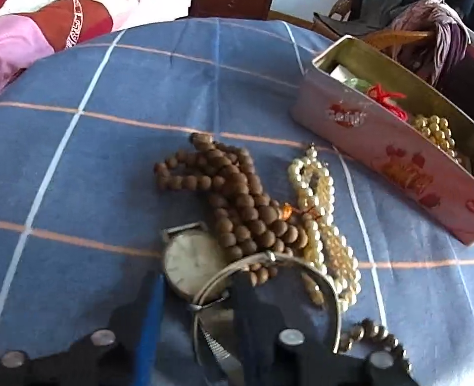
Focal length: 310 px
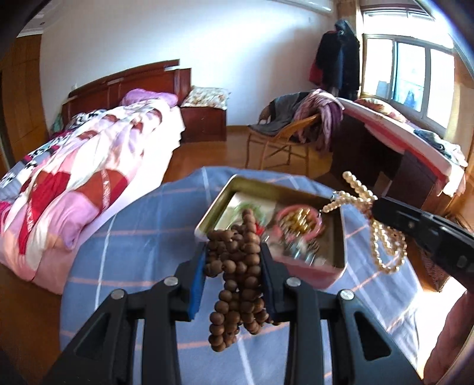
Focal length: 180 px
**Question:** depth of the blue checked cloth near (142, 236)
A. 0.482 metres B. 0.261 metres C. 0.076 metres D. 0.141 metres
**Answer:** B

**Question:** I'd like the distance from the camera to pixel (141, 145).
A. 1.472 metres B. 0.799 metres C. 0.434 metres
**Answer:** B

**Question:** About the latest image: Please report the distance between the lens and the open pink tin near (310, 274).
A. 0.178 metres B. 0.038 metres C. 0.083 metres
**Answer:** A

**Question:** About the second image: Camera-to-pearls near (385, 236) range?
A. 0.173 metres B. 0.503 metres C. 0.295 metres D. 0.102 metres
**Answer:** D

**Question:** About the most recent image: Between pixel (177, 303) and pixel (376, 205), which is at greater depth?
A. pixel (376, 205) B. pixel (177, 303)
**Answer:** A

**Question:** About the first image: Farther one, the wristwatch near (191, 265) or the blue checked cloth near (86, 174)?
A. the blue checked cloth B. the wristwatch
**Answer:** A

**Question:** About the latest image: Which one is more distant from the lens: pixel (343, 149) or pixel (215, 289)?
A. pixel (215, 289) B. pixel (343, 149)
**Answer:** B

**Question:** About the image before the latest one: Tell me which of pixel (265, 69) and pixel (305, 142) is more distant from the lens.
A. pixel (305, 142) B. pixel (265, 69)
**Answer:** B

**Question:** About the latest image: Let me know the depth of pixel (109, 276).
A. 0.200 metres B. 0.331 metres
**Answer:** A

